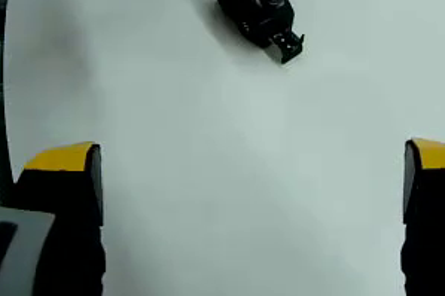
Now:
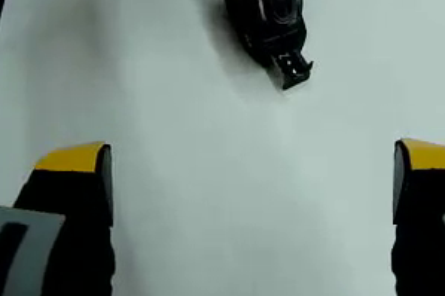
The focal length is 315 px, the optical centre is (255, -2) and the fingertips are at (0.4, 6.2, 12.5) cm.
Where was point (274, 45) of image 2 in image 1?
[269, 26]
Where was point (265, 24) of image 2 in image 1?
[260, 8]
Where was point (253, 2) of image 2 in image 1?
out of view
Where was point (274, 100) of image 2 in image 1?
[275, 73]
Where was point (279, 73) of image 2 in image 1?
[276, 49]
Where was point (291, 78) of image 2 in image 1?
[288, 51]
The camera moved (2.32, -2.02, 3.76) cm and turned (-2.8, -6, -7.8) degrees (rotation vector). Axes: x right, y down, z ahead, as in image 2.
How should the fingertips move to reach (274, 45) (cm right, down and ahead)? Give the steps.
In image 1: (269, 26)
Lens distortion: small
Corrected for the turn = (269, 26) rotated by (2.8, 6, 7.8) degrees = (299, 15)
Parallax in y = 15 - 45 = -30 px
Pixels from centre = 15 - (-2) = 17 px
Depth = (focal length * move down - pixels from centre * move ahead) / parallax = (315 * (-2.02) - 17 * 3.76) / (-30) = (-636.3 - 63.92) / (-30) = -700.22 / (-30) = 23.3 cm
Right of the camera = (x - centre x) * depth / focal length = (274 - 255) * 23.3 / 315 = 1.4 cm
Down from the camera = (y - centre y) * depth / focal length = (45 - (-2)) * 23.3 / 315 = 3.5 cm
From the fingertips = (right, down, depth) - fingertips = (1.4, 3.5, 23.3) - (0.4, 6.2, 12.5) = (1.0, -2.7, 10.8) cm
Between the fingers? no
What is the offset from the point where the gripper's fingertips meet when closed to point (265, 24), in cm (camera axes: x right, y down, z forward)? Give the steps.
In image 1: (260, 8)
Lens distortion: small
Corrected for the turn = (260, 8) rotated by (2.8, 6, 7.8) degrees = (293, -5)
Parallax in y = -5 - 24 = -29 px
Pixels from centre = -5 - (-2) = -3 px
Depth = (focal length * move down - pixels from centre * move ahead) / parallax = (315 * (-2.02) - (-3) * 3.76) / (-29) = (-636.3 - (-11.28)) / (-29) = -625.02 / (-29) = 21.6 cm
Right of the camera = (x - centre x) * depth / focal length = (265 - 255) * 21.6 / 315 = 0.7 cm
Down from the camera = (y - centre y) * depth / focal length = (24 - (-2)) * 21.6 / 315 = 1.8 cm
From the fingertips = (right, down, depth) - fingertips = (0.7, 1.8, 21.6) - (0.4, 6.2, 12.5) = (0.3, -4.4, 9.1) cm
Between the fingers? no
